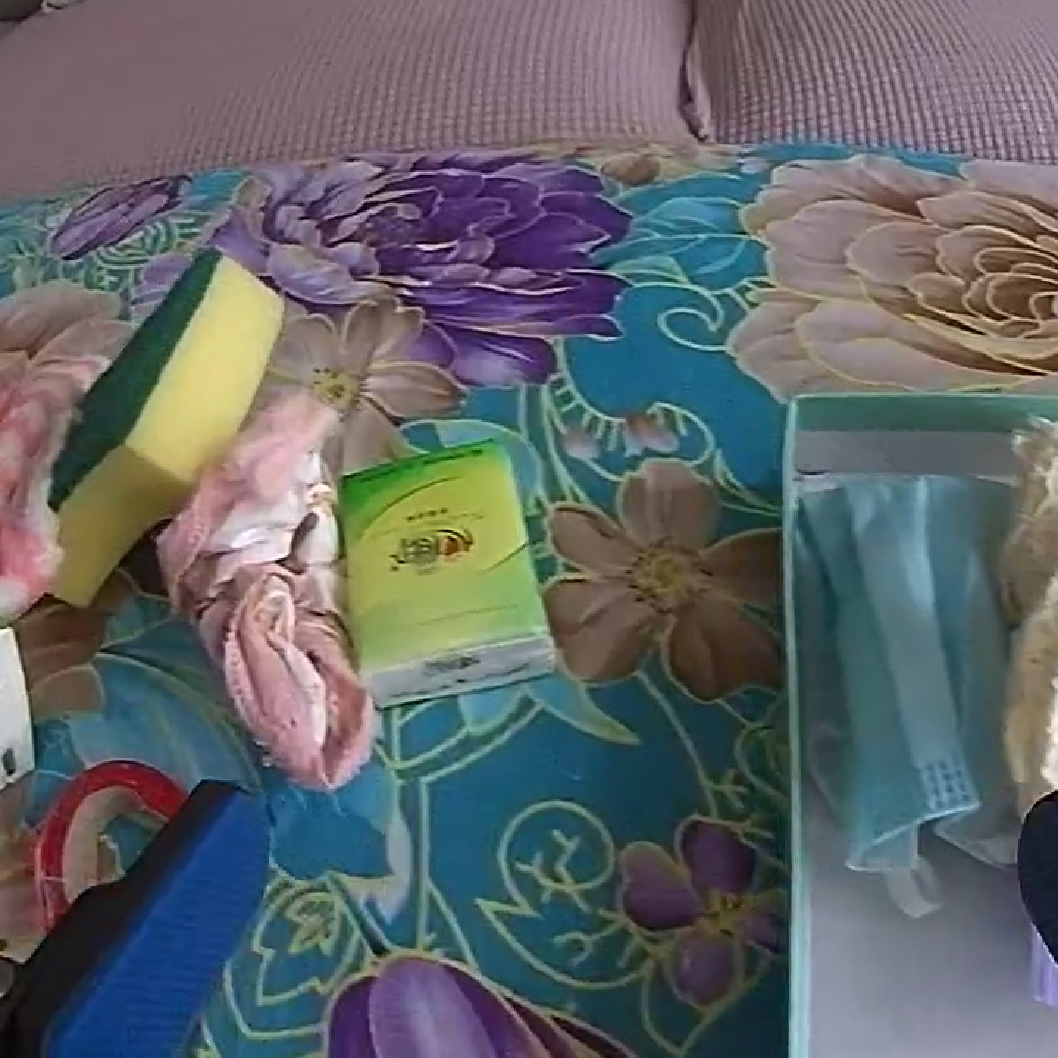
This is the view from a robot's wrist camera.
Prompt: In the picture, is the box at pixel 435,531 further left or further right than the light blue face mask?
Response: Left.

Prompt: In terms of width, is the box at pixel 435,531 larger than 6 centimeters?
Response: No.

